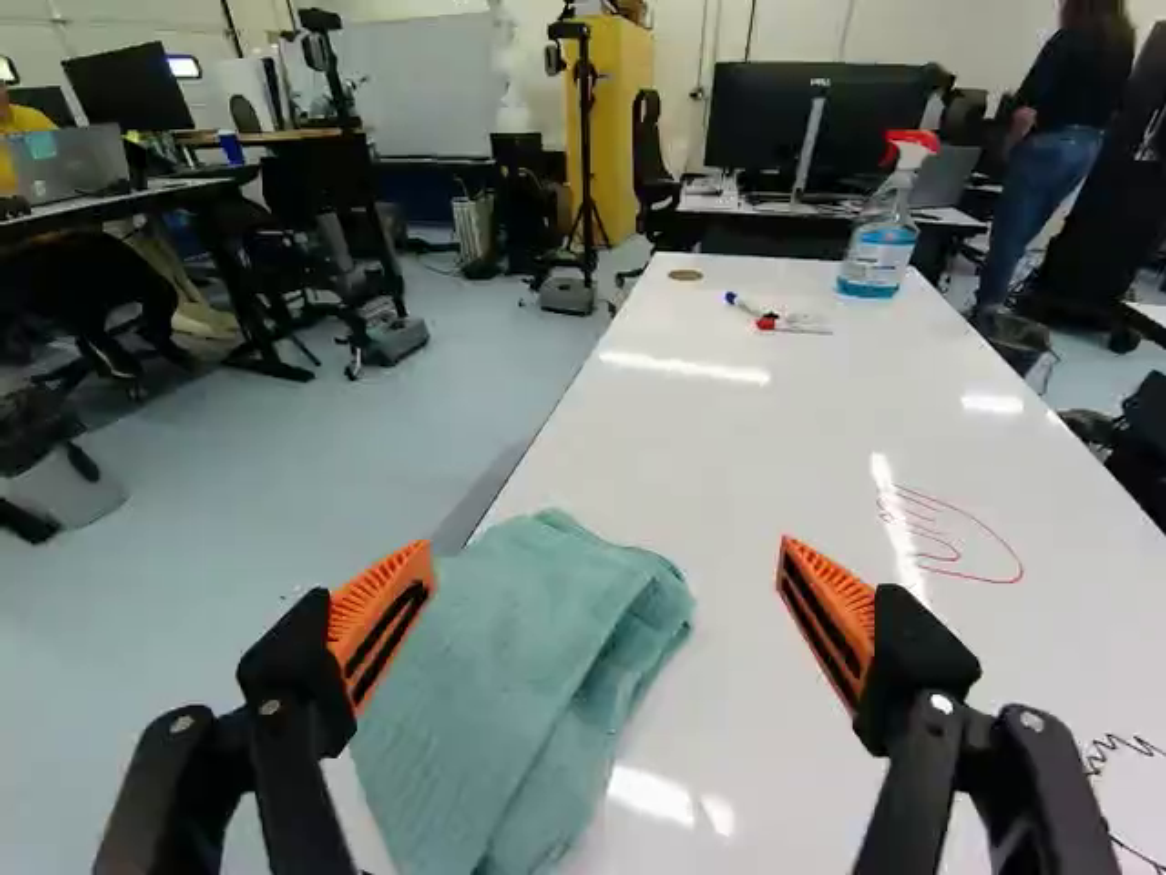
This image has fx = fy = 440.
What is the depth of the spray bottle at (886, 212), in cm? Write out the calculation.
Real size: about 9.0 cm
Endpoints: (866, 206), (914, 222)
Size in the image = sqrt((914 - 866)^2 + (222 - 206)^2) = 51 px
Depth = focal length * real size / size in the image = 440 * 9.0 / 51 = 77.6 cm
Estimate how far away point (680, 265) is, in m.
1.03
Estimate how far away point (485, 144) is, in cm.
394.0
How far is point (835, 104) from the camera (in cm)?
153.8
